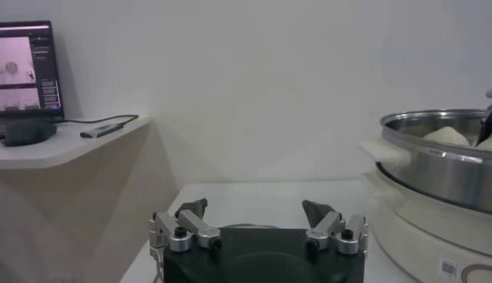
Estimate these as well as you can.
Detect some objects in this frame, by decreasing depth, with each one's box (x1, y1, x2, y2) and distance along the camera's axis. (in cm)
1. laptop: [0, 21, 64, 125], 68.0 cm
2. black computer mouse: [2, 121, 57, 147], 46.3 cm
3. white wall shelf: [0, 116, 151, 170], 44.6 cm
4. white steamed bun: [424, 127, 470, 146], 44.0 cm
5. white electric cooker: [364, 169, 492, 283], 34.0 cm
6. silver metal steamer pot: [361, 109, 492, 214], 29.9 cm

